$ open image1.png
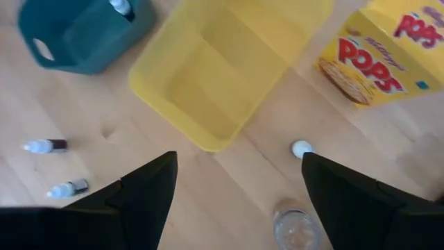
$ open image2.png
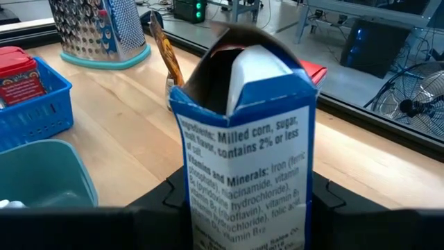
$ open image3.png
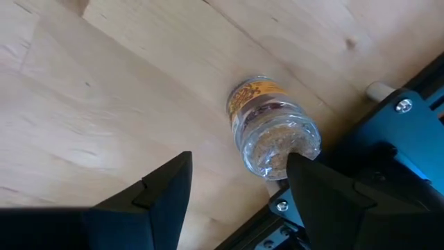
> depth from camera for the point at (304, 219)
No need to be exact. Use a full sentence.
Along the camera's viewing axis, the point at (304, 219) is 90mm out.
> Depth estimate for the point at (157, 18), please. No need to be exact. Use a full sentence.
From the viewpoint of this photo, the point at (157, 18) is 120mm away.
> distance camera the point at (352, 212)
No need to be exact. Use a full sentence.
Seen from the camera, the point at (352, 212) lies at a depth of 62mm.
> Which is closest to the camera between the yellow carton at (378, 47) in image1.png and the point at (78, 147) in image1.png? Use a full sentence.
Measured from the camera, the closer of the yellow carton at (378, 47) in image1.png and the point at (78, 147) in image1.png is the yellow carton at (378, 47) in image1.png.
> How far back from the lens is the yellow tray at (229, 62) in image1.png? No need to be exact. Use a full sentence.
From the look of it, the yellow tray at (229, 62) in image1.png is 278mm from the camera.
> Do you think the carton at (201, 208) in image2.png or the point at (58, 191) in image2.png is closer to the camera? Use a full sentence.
Between the point at (58, 191) in image2.png and the carton at (201, 208) in image2.png, the nearer to the camera turns out to be the carton at (201, 208) in image2.png.
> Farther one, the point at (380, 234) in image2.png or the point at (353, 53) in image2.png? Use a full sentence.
Of the point at (380, 234) in image2.png and the point at (353, 53) in image2.png, the more distant from the viewpoint is the point at (353, 53) in image2.png.
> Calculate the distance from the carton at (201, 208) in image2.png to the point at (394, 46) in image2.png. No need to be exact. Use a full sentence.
A string stretched from the carton at (201, 208) in image2.png to the point at (394, 46) in image2.png would measure 2789mm.
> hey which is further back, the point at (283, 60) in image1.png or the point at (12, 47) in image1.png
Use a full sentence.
Of the pair the point at (283, 60) in image1.png and the point at (12, 47) in image1.png, the one farther out is the point at (12, 47) in image1.png.
